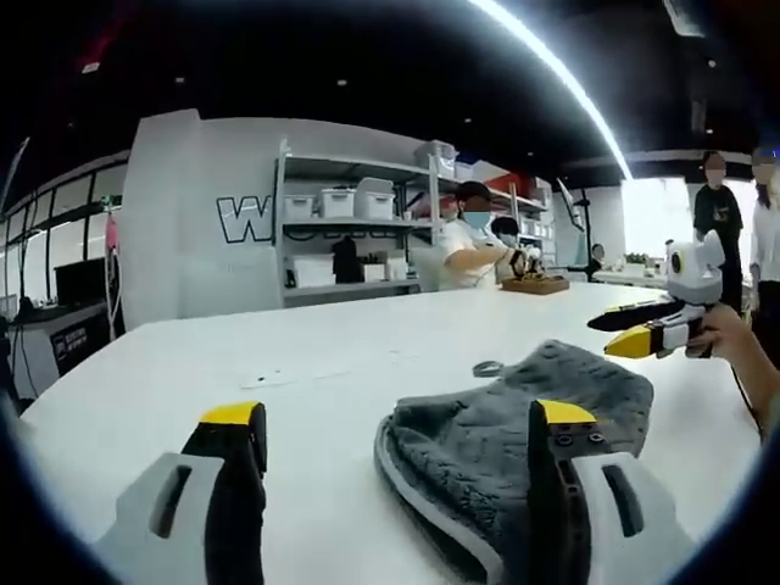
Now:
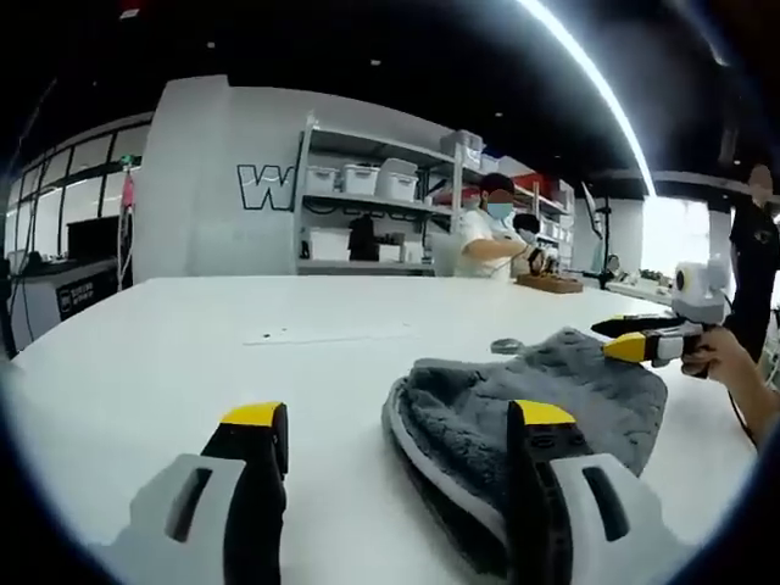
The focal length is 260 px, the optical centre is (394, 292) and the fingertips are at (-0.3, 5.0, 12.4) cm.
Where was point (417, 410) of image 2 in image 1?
[403, 445]
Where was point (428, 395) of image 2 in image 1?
[412, 431]
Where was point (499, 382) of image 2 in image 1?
[479, 408]
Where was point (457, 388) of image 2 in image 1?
[439, 420]
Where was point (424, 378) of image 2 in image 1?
[407, 416]
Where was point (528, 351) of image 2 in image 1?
[508, 372]
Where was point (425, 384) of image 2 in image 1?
[409, 421]
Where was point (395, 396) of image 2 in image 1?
[382, 434]
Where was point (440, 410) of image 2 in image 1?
[423, 444]
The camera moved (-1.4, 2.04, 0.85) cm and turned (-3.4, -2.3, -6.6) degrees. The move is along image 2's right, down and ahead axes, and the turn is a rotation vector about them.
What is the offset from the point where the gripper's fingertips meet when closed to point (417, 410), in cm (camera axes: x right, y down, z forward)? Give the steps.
Match in image 1: (403, 445)
Lens distortion: too large to triangulate
Estimated depth ≈ 14.2 cm
Right of the camera ≈ 1.3 cm
Down from the camera ≈ 7.0 cm
Offset = (right, down, depth) − fingertips = (1.3, 7.0, 14.2) − (-0.3, 5.0, 12.4) = (1.6, 2.0, 1.8) cm
Is that point where the fingertips would close? no
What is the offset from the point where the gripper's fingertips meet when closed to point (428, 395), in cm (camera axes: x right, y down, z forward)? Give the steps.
Match in image 1: (412, 431)
Lens distortion: too large to triangulate
Estimated depth ≈ 15.5 cm
Right of the camera ≈ 2.1 cm
Down from the camera ≈ 6.5 cm
Offset = (right, down, depth) − fingertips = (2.1, 6.5, 15.5) − (-0.3, 5.0, 12.4) = (2.4, 1.5, 3.1) cm
Is that point where the fingertips would close? no
